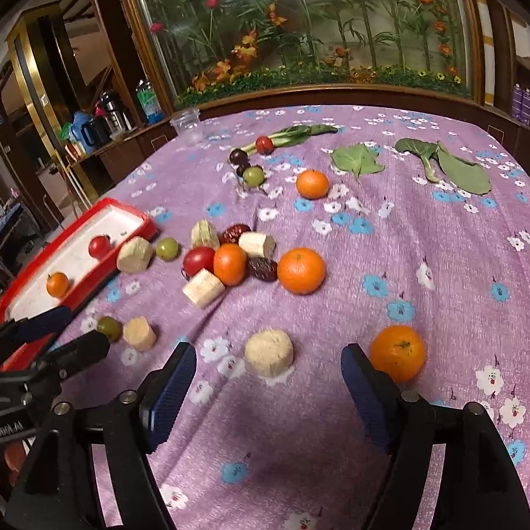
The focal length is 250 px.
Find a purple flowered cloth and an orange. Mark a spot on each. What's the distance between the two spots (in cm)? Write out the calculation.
Purple flowered cloth: pixel (279, 471), depth: about 11.5 cm
Orange: pixel (302, 267), depth: about 17.8 cm
Gap across the image: about 12.2 cm
Depth gap = 17.8 - 11.5 = 6.3 cm
Total distance = sqrt(gap across the image^2 + depth gap^2) = sqrt(12.2^2 + 6.3^2) = 13.7 cm
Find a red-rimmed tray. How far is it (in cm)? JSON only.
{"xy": [100, 223], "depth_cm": 36.5}
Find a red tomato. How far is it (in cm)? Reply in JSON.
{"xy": [200, 258], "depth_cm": 21.0}
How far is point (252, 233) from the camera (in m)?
0.218
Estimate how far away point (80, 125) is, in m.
1.111
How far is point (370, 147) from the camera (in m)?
0.343
